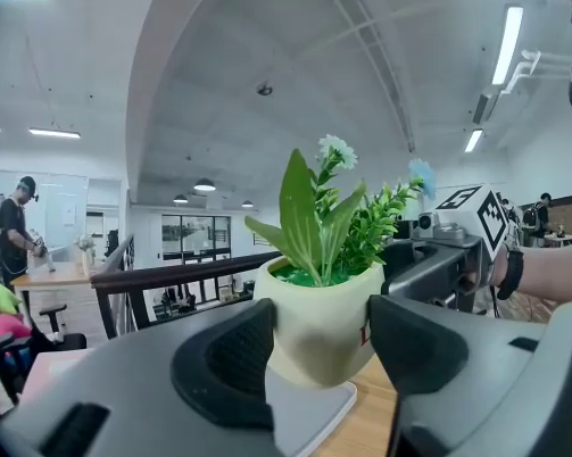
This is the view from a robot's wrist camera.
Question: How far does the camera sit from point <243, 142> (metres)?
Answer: About 4.514 metres.

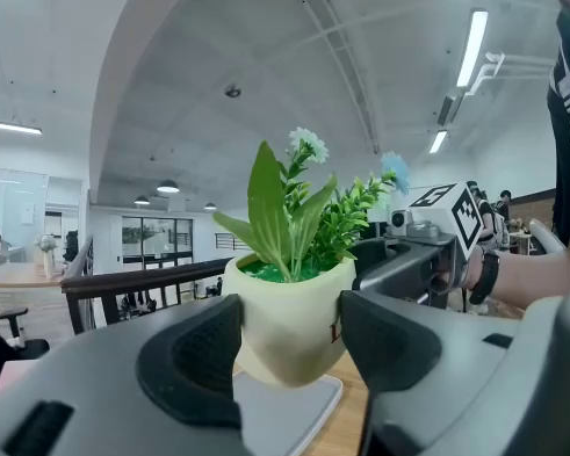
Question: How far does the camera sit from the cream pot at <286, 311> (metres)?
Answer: About 0.093 metres.

